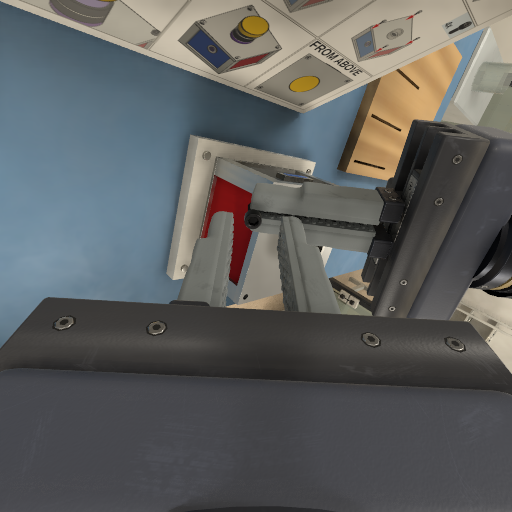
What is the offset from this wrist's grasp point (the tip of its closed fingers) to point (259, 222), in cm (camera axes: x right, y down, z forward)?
(0.2, -0.5, 0.8)

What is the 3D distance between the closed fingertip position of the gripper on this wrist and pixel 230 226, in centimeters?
2.3

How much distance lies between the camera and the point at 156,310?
0.246 feet

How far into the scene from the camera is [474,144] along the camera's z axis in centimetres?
13.5

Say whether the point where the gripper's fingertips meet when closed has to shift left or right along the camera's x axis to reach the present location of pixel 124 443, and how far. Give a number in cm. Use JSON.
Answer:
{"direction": "left", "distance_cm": 2.1}

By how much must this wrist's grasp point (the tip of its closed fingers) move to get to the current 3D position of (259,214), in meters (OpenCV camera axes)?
(0.002, -0.010, 0.009)

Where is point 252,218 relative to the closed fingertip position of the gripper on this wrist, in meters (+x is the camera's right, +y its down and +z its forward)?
(-0.002, -0.008, 0.011)

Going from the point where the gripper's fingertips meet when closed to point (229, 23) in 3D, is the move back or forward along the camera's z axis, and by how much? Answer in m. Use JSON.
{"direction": "forward", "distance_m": 0.053}

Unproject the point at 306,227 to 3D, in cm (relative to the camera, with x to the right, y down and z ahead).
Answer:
(3.0, -1.7, 18.1)

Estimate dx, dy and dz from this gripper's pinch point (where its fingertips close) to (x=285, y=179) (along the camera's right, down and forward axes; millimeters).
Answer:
(31, -67, 157)

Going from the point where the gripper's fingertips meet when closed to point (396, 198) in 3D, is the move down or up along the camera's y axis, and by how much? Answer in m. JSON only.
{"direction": "up", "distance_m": 0.018}

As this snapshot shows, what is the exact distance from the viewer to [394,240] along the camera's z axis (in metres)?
0.176

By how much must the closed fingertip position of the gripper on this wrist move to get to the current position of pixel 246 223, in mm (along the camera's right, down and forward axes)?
(-5, -5, 9)

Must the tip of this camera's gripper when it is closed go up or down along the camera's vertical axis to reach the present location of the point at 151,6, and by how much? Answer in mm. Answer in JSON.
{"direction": "up", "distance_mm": 145}

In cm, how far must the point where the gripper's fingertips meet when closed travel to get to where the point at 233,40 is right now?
16.9

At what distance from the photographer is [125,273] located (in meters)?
0.326

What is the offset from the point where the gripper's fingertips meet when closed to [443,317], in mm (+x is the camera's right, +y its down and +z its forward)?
(115, 51, 24)
